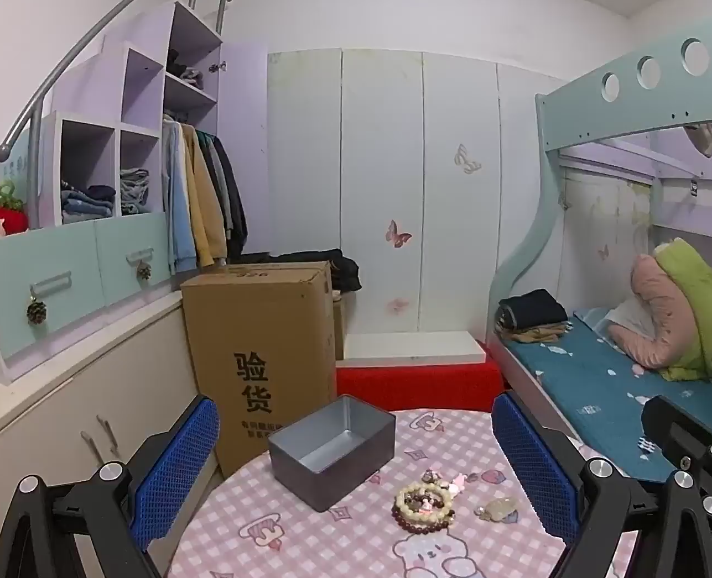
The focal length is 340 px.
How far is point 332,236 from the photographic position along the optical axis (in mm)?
1652

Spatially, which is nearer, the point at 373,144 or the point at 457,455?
the point at 457,455

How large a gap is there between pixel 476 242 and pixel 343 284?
0.713 m

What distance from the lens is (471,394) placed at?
4.684ft

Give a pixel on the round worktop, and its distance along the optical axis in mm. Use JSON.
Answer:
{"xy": [302, 572], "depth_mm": 247}

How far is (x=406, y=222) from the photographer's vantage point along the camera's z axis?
1.631 m

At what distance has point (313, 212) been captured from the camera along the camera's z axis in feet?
5.333

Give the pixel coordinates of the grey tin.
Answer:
(333, 451)

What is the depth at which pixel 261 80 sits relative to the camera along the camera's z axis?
1.401 metres

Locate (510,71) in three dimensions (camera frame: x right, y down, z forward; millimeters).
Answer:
(823, -1170, 1417)

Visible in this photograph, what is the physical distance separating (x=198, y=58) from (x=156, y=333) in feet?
4.654

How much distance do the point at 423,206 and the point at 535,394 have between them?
0.995 metres

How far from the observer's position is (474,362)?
1.437 meters

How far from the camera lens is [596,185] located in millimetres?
1521

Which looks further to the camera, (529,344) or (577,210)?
(577,210)

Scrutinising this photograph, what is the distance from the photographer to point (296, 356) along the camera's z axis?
1011 millimetres

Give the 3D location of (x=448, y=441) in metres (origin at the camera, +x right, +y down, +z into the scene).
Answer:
(0.136, 0.222, 0.453)

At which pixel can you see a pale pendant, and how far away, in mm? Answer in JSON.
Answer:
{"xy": [497, 510], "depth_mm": 306}

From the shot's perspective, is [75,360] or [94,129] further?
[94,129]

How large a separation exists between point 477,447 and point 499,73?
1.788 meters

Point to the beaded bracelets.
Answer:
[424, 506]
